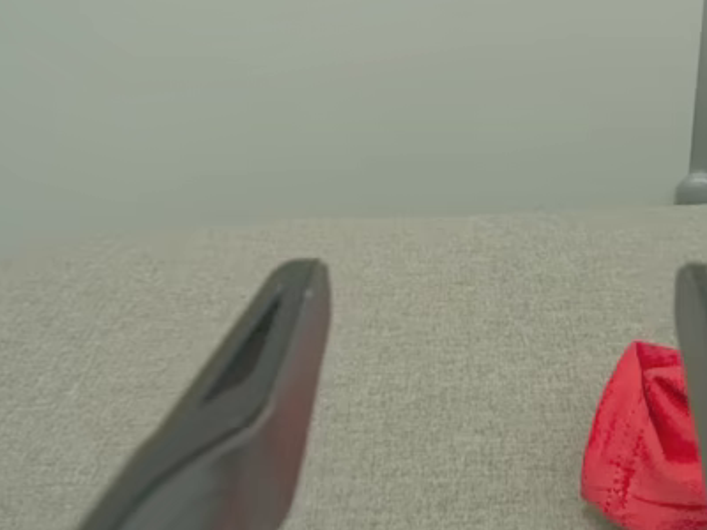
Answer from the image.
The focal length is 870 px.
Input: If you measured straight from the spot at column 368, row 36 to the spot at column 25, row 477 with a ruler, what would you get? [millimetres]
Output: 483
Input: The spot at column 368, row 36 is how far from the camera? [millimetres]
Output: 703
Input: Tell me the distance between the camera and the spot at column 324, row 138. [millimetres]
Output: 754
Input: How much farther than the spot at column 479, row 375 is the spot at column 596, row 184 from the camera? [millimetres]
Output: 425
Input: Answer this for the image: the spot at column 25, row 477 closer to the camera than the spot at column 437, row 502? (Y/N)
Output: N.
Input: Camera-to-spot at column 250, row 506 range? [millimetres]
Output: 82
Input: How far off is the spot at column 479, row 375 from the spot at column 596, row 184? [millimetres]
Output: 472
